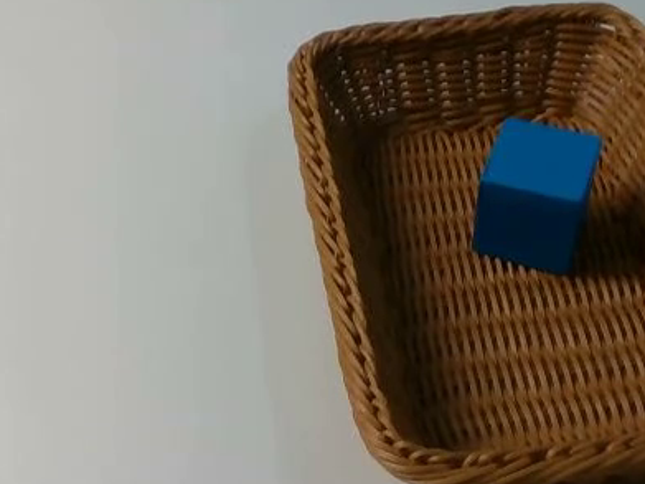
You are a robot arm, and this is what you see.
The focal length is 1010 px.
Prompt: What's the range from the camera to the point at column 33, row 422? No need to be exact.
Response: 18 inches

Prompt: Which lies at the greater depth: the point at column 416, row 410 or the point at column 588, row 35?
Response: the point at column 588, row 35

Prompt: dist the point at column 33, row 422 to the point at column 416, row 410? No need to be exact.
Response: 7 inches

Prompt: How far is it from the point at column 588, row 35 over to the point at column 220, row 132? No need to be exact.
Response: 9 inches

Prompt: quick q: the point at column 546, row 393 farther from cam than the point at column 169, row 278? (yes/no)
Response: no

Prompt: the depth at the point at column 220, row 132? No need to be exact.
Response: 24 inches

